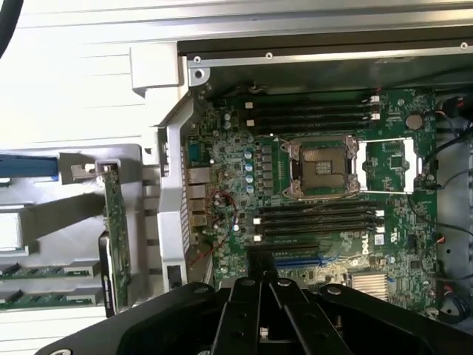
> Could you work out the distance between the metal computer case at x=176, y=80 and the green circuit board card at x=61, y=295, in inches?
13.0in
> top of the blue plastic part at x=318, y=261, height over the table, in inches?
0.9in
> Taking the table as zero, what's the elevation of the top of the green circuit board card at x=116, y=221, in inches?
3.0in
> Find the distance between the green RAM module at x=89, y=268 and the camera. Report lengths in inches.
14.0in
